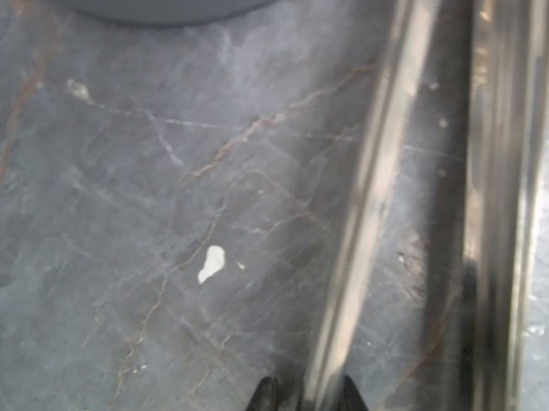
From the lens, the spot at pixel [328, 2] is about 8 centimeters away.
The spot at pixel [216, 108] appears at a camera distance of 9 centimeters.
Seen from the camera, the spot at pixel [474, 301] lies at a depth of 8 centimeters.
